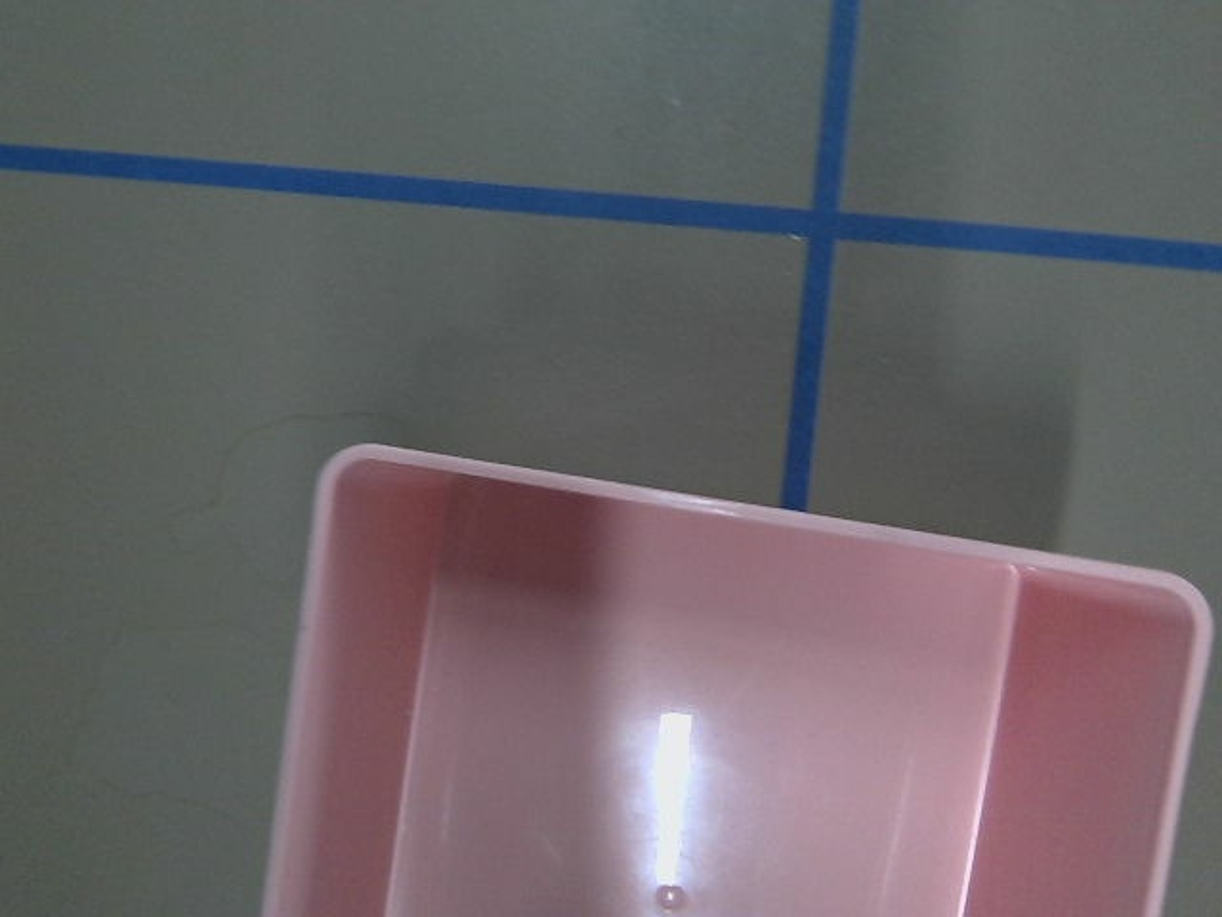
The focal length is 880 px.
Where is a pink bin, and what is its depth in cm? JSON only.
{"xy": [587, 698], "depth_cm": 34.5}
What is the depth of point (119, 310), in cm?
35.7
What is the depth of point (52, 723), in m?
0.366
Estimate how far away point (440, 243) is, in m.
0.346
